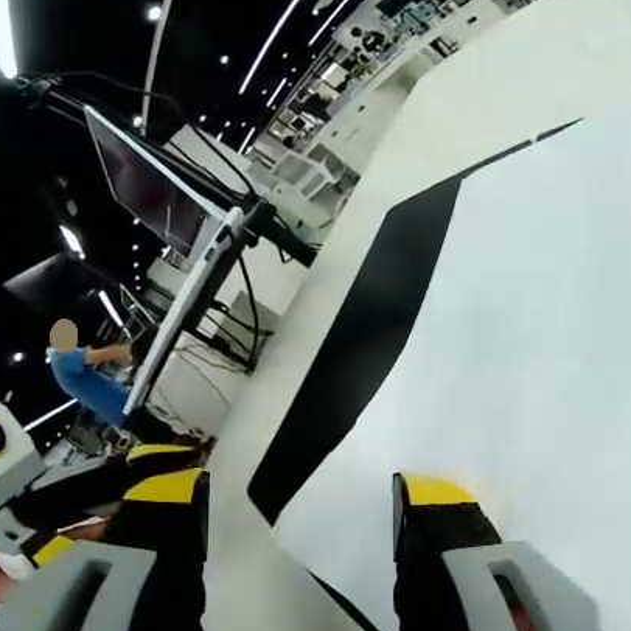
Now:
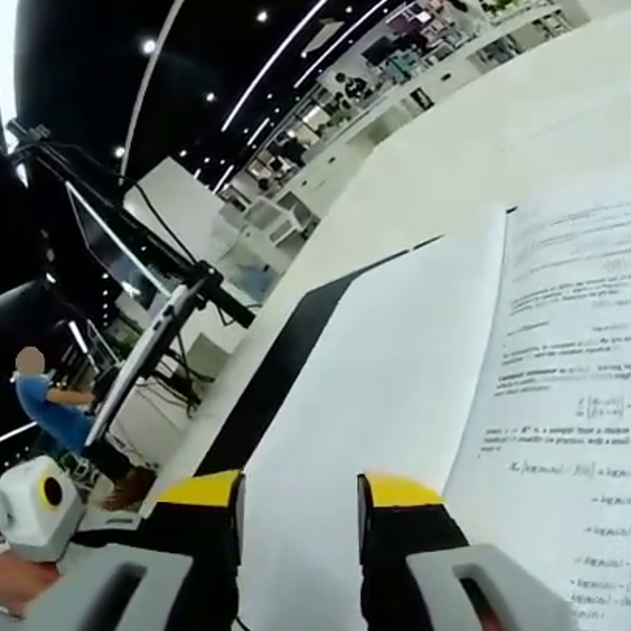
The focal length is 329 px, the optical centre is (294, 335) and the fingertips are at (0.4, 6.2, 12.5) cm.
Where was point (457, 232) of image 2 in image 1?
[595, 115]
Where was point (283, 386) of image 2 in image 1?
[401, 307]
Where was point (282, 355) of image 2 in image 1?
[381, 275]
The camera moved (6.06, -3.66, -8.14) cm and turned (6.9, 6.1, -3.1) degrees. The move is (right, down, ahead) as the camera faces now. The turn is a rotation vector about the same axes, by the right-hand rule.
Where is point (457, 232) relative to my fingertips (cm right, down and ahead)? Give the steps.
Match in image 1: (595, 115)
Lens distortion: too large to triangulate
Estimated depth: about 22.8 cm
Right of the camera: about 12.9 cm
Down from the camera: about -8.2 cm
Offset = (right, down, depth) - fingertips = (12.9, -8.2, 22.8) - (0.4, 6.2, 12.5) = (12.5, -14.4, 10.3) cm
Would closing now pinch that exact spot? no
